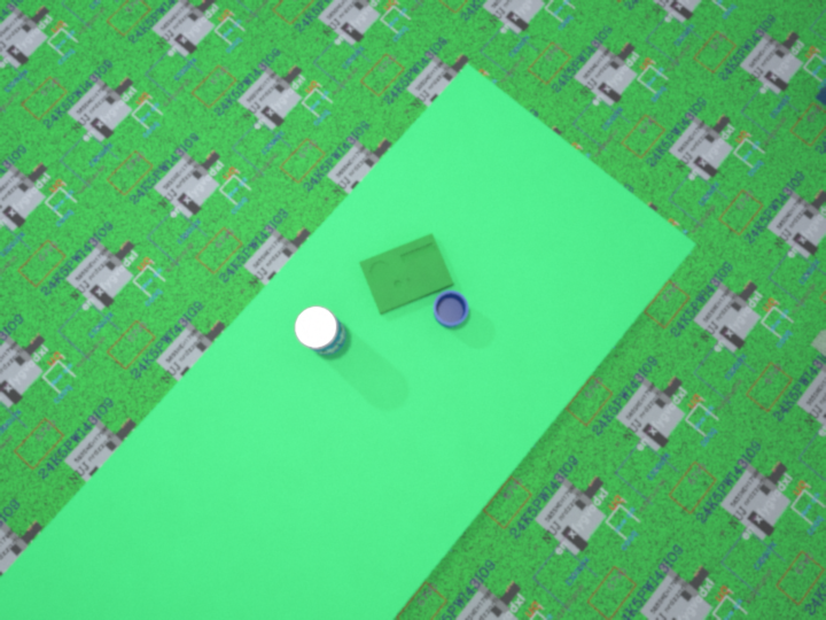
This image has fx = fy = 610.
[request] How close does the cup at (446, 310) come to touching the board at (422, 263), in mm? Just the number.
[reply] 13
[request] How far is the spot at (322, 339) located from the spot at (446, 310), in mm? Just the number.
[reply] 232
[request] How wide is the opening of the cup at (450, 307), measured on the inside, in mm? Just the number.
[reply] 49
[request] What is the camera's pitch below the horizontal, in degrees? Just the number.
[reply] 81
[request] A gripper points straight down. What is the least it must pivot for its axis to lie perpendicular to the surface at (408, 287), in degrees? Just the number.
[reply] 1
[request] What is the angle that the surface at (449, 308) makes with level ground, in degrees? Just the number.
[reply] 0
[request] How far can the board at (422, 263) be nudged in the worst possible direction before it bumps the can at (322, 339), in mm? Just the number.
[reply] 64
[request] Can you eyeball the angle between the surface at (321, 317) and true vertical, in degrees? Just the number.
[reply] 89
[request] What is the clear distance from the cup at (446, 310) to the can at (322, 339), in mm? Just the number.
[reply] 150
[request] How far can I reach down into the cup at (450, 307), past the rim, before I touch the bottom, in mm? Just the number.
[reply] 40
